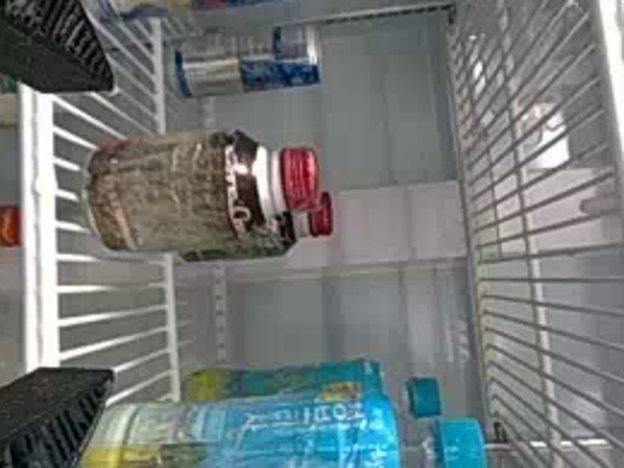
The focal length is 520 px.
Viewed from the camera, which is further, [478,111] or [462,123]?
[462,123]

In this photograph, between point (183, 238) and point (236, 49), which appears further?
point (236, 49)

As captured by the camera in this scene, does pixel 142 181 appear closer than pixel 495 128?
Yes

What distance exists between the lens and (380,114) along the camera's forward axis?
592 millimetres

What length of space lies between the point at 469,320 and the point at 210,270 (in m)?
0.286

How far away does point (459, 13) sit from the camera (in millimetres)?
541

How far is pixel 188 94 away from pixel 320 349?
30.4cm

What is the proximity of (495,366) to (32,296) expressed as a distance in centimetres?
42.3

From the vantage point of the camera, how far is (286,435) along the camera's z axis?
259mm

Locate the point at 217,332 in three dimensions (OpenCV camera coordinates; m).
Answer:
(-0.103, 0.107, 0.565)

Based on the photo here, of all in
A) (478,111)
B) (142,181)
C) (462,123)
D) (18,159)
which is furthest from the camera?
(18,159)

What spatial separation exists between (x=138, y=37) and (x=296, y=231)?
19.7 cm

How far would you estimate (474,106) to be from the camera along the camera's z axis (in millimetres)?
522

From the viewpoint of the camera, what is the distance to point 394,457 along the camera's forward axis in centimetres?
25.1

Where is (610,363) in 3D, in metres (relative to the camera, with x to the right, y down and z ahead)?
(0.307, 0.133, 0.541)

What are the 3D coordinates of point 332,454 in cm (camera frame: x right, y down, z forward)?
(1.0, 10.6, 25.2)

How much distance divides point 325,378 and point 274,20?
1.237 ft

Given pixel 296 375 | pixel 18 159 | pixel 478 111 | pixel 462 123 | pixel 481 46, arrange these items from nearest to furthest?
pixel 296 375 → pixel 481 46 → pixel 478 111 → pixel 462 123 → pixel 18 159

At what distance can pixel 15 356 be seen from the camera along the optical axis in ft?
1.446

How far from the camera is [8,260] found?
0.599 meters

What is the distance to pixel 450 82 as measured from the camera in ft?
1.907

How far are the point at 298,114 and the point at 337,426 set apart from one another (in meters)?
0.414

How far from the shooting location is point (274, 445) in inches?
10.12
